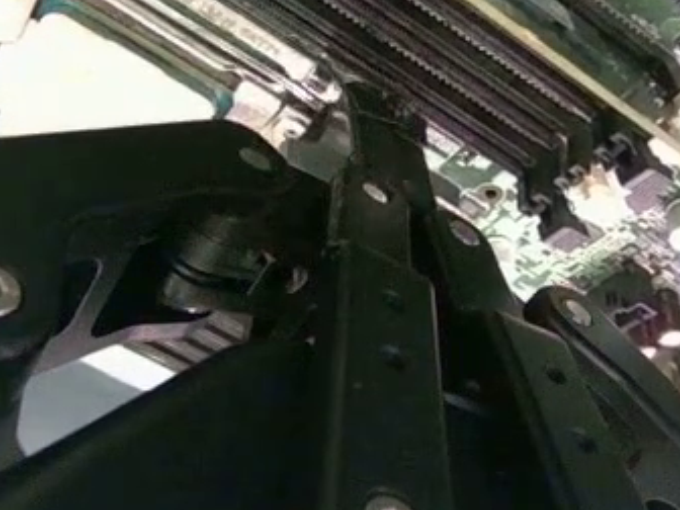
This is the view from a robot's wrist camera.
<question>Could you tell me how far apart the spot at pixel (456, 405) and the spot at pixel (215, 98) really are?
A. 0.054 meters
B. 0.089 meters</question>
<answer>B</answer>
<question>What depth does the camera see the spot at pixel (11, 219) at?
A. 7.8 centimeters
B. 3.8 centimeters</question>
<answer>A</answer>
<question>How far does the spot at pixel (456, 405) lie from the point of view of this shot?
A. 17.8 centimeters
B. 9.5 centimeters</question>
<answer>B</answer>
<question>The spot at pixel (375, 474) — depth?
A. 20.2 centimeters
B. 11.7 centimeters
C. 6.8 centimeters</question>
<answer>C</answer>
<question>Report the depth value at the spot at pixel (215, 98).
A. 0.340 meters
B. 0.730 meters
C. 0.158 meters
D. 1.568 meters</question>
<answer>C</answer>
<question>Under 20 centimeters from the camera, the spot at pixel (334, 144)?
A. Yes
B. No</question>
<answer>A</answer>
